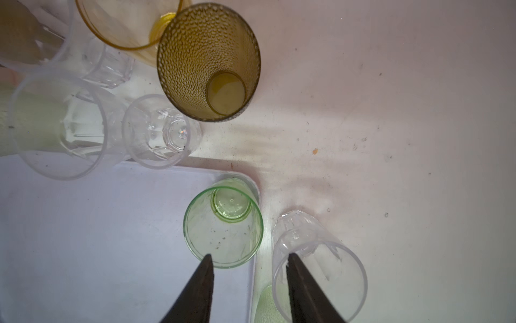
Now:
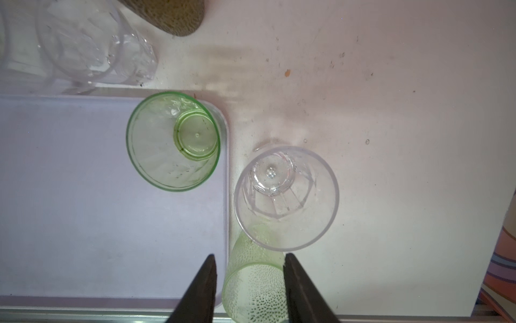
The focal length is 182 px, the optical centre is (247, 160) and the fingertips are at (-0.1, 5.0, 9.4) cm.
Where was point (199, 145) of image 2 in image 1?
[232, 207]
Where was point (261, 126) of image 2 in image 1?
[288, 194]
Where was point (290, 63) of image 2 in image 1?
[318, 143]
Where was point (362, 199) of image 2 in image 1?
[381, 268]
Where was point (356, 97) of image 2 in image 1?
[376, 175]
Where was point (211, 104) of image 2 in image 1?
[247, 175]
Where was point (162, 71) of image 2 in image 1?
[205, 143]
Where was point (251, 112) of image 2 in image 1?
[281, 181]
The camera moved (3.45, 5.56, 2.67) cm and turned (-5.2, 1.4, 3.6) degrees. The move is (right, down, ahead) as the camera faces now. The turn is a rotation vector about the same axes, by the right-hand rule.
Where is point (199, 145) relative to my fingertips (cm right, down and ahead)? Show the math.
Match in image 1: (232, 207)
Lens distortion: small, but non-square pixels can throw off triangulation
Estimated depth ≈ 21.6 cm
Right of the camera = (x - centre x) · depth / focal length = (199 - 247) · 21.6 / 182 = -5.7 cm
Down from the camera = (y - centre y) · depth / focal length = (145 - 160) · 21.6 / 182 = -1.8 cm
From the fingertips = (right, down, depth) - fingertips = (-5.7, -1.8, 21.6) - (-0.1, 5.0, 9.4) = (-5.6, -6.8, 12.2) cm
Is that point where the fingertips would close? no
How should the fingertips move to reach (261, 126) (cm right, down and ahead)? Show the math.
Match in image 1: (288, 194)
Lens distortion: small, but non-square pixels can throw off triangulation
Estimated depth ≈ 21.8 cm
Right of the camera ≈ 1.7 cm
Down from the camera ≈ -3.9 cm
From the fingertips = (right, down, depth) - fingertips = (1.7, -3.9, 21.8) - (-0.1, 5.0, 9.4) = (1.8, -8.9, 12.4) cm
Is that point where the fingertips would close? no
